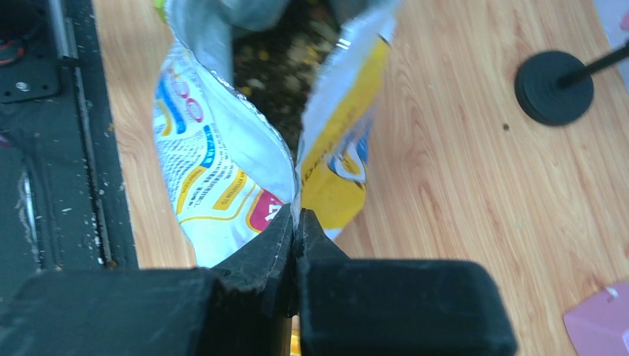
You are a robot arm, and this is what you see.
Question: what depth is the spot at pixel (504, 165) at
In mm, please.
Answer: About 427 millimeters

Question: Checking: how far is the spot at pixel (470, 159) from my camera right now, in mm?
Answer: About 424 millimeters

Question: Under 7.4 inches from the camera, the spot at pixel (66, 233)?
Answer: No

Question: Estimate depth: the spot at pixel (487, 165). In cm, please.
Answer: About 42.5 centimeters

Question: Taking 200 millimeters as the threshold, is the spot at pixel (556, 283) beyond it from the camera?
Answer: Yes

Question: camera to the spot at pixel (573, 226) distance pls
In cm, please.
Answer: About 42.5 centimeters

